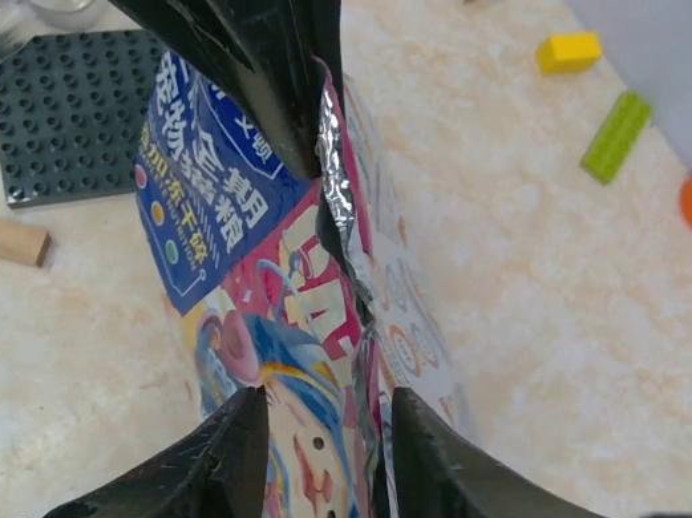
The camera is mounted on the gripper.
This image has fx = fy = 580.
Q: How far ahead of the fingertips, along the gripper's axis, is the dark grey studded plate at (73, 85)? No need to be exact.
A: 33 cm
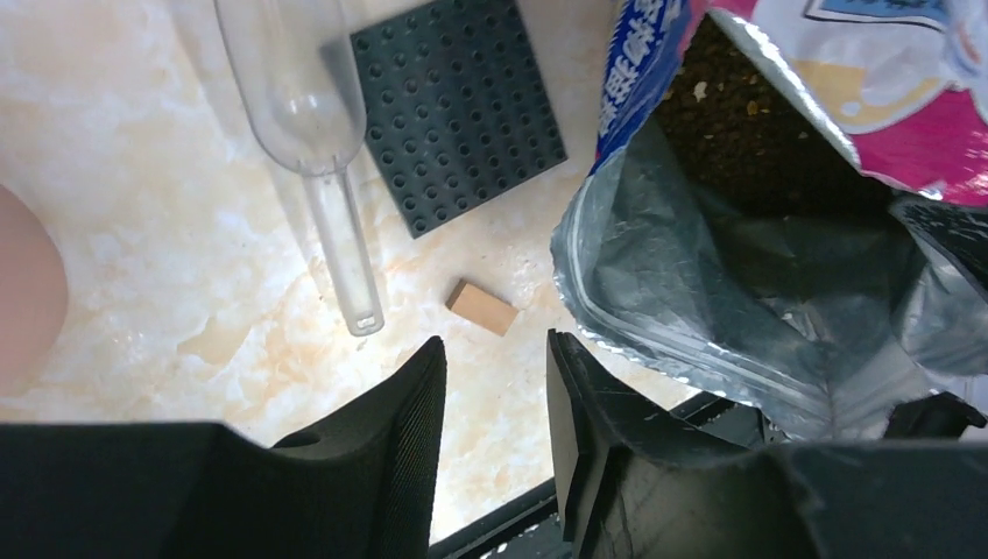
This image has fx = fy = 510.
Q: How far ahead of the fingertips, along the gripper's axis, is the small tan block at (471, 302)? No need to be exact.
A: 14 cm
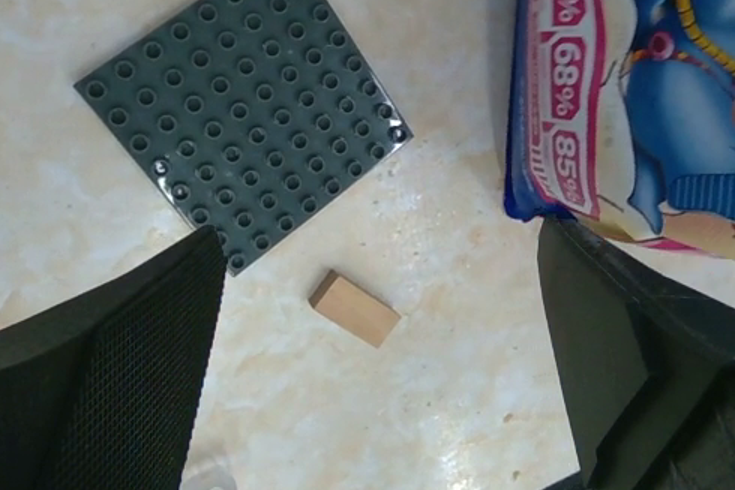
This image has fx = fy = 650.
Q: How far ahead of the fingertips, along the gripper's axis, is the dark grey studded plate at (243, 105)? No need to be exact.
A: 15 cm
